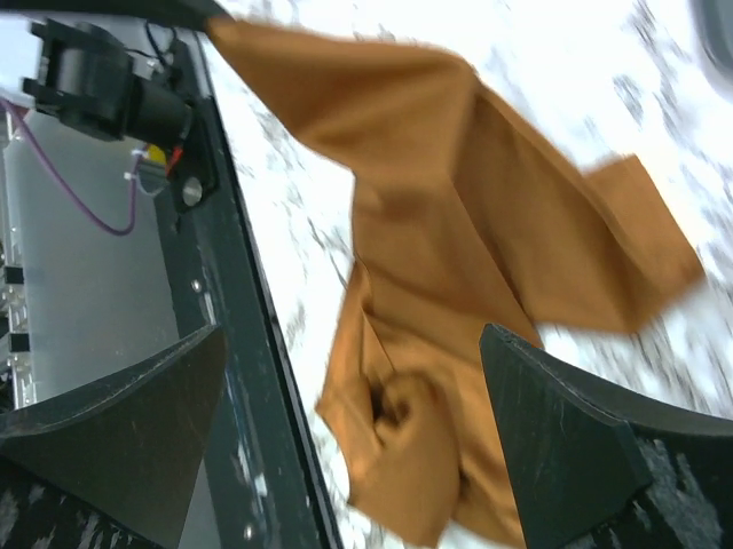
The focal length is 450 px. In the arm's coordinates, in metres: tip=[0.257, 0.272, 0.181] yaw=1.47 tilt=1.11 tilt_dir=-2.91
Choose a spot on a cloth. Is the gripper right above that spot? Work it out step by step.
Cloth: at (570, 263)
Going straight down, the gripper lands at: (503, 335)
Error right in the image ≈ 0.044 m
Error up in the image ≈ 0.041 m
Image right, in the arm's axes = (cos(yaw), sin(yaw)) = (cos(1.47), sin(1.47)) = (0.101, 0.995)
Image up, in the arm's axes = (-sin(yaw), cos(yaw)) = (-0.995, 0.101)
Move = error right × image right + error up × image up = 0.044 × (0.101, 0.995) + 0.041 × (-0.995, 0.101) = (-0.036, 0.048) m
Target = tip + move = (0.257, 0.272) + (-0.036, 0.048) = (0.221, 0.320) m
Distance to move = √((-0.036)² + 0.048²) = 0.060 m
Lined up (within 0.02 m)? 0.060 ≥ 0.02, so no
